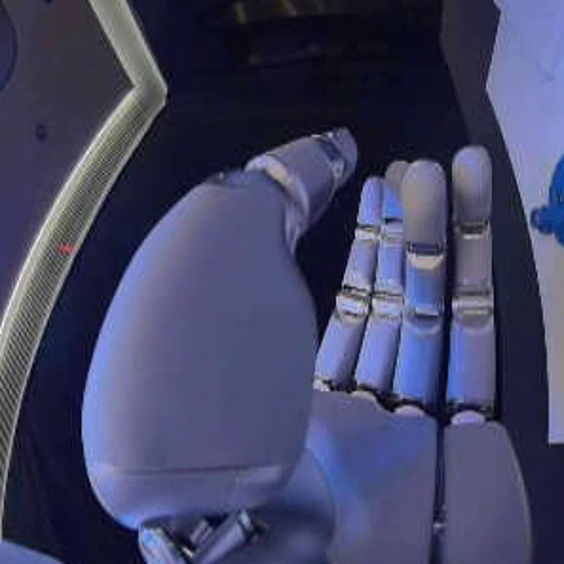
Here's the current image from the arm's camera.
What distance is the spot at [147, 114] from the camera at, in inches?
49.6
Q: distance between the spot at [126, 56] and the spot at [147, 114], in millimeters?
315
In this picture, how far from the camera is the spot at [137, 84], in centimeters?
116.3
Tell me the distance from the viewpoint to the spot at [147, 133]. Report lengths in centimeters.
129.3
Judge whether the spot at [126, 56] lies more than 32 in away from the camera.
Yes.
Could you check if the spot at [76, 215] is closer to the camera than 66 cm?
No.
